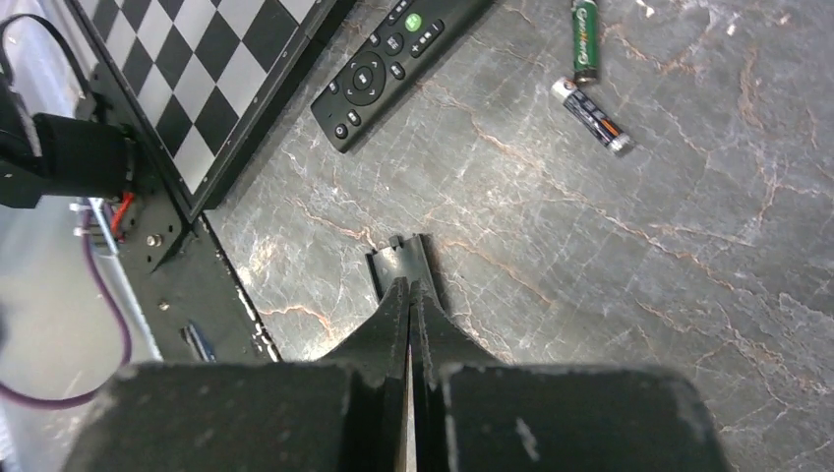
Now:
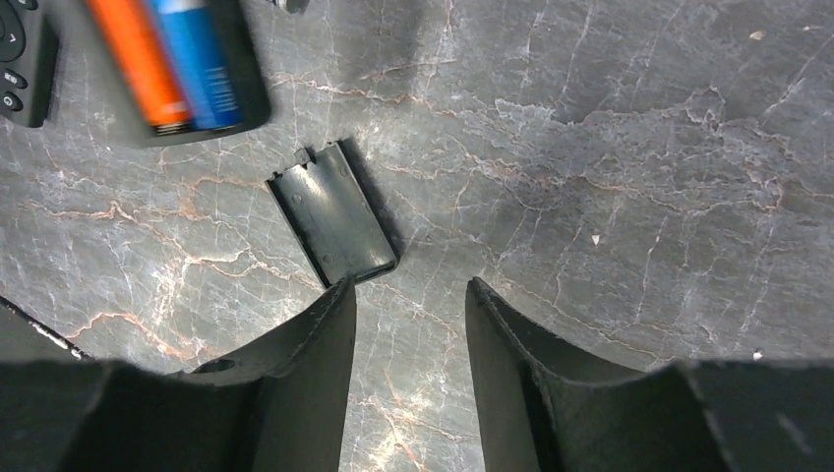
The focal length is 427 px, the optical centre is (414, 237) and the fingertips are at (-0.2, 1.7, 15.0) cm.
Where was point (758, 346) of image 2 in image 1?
out of view
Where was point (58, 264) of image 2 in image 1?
[289, 253]
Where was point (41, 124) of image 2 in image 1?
[345, 151]
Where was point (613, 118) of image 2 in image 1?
out of view
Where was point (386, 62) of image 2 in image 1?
[682, 222]
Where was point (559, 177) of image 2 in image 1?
[823, 385]
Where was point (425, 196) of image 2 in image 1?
[667, 342]
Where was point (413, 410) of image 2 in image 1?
out of view
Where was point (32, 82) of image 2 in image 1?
[364, 123]
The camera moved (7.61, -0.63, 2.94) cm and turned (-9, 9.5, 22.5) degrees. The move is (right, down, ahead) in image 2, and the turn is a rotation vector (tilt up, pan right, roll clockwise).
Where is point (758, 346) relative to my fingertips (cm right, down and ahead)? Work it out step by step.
In image 1: out of view, so can't triangulate
Depth by eye ~ 15.2 cm
Right of the camera ~ 12.4 cm
Down from the camera ~ 3.9 cm
Offset = (right, down, depth) - fingertips = (12.4, 3.9, 15.2) - (-0.2, 1.7, 15.0) = (12.6, 2.2, 0.2) cm
Between the fingers? no
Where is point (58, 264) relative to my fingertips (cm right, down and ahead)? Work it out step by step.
In image 1: (289, 253)
Lens distortion: small
Without the rotation = (289, 253) rotated by (9, -9.5, -22.5) degrees = (213, 250)
Shift in x = 213 - 58 = 155 px
Pixels from centre = 213 - 414 = -201 px
Depth = (focal length * move right - pixels from centre * move ahead) / shift = (427 * 7.61 - (-201) * 2.94) / 155 = (3249.47 - (-590.94)) / 155 = 3840.41 / 155 = 24.8 cm
Right of the camera ~ -21.0 cm
Down from the camera ~ 1.6 cm
Offset = (right, down, depth) - fingertips = (-21.0, 1.6, 24.8) - (-0.2, 1.7, 15.0) = (-20.8, -0.1, 9.8) cm
Between the fingers? no
